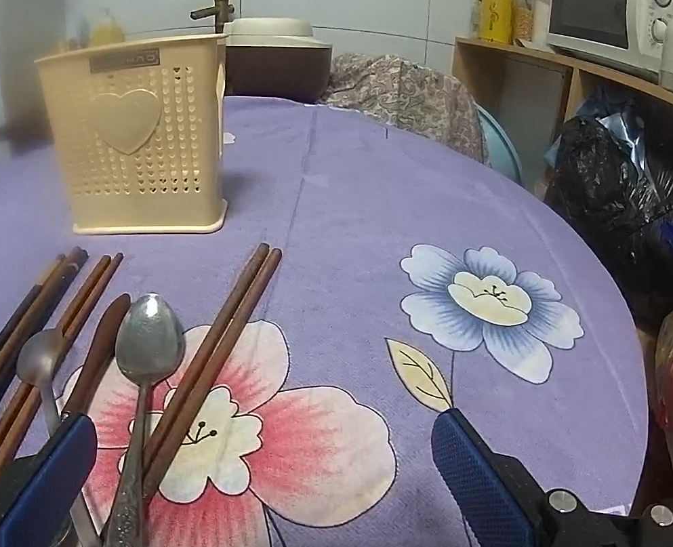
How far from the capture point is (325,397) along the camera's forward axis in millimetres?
198

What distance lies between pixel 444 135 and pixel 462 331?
74.8 cm

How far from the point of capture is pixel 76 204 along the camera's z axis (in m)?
0.290

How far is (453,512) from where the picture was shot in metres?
0.151

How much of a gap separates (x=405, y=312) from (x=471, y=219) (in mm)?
169

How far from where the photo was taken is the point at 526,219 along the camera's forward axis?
0.399m

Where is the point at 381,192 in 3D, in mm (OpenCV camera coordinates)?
(46, -80, 412)

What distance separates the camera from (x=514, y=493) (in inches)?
2.90

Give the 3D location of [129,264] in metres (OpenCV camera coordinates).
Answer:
(-0.147, -0.008, 0.272)

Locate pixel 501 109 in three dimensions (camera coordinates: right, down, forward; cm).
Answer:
(58.9, -56.1, 128.7)

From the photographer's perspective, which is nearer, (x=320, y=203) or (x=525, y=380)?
(x=525, y=380)

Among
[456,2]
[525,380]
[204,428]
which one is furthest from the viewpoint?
[456,2]

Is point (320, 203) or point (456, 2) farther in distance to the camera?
point (456, 2)

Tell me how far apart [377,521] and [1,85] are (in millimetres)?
1182

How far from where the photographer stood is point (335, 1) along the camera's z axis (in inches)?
43.29

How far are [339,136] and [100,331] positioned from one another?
441 mm

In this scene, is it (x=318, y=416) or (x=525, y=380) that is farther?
(x=525, y=380)

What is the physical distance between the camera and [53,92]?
23.2 centimetres

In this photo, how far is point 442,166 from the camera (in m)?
0.503

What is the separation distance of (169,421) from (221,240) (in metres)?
0.170

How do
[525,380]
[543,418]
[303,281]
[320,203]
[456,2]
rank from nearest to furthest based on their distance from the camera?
[543,418] → [525,380] → [303,281] → [320,203] → [456,2]

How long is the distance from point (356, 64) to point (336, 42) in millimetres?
346

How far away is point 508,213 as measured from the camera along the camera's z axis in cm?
40.8
